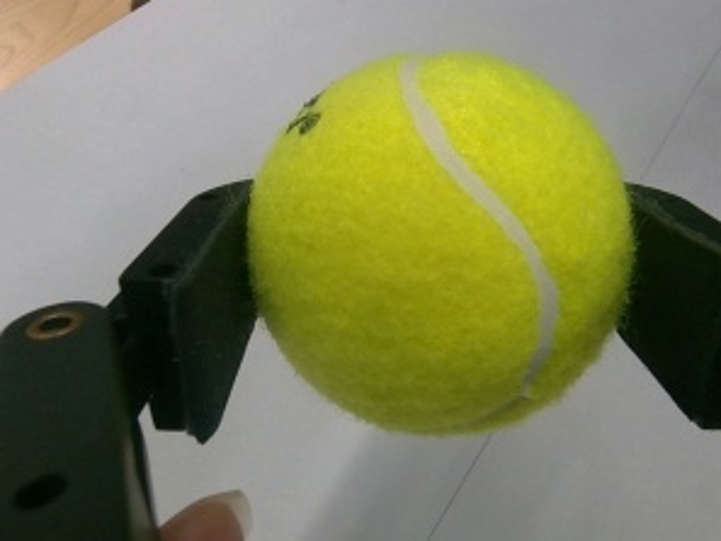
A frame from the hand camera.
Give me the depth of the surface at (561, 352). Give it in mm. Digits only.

66

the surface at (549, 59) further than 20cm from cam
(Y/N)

Y

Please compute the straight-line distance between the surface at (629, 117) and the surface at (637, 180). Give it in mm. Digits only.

47

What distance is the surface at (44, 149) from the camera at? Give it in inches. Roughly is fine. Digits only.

11

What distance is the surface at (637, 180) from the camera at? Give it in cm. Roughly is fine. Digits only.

27

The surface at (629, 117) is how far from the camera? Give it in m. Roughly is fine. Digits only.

0.29

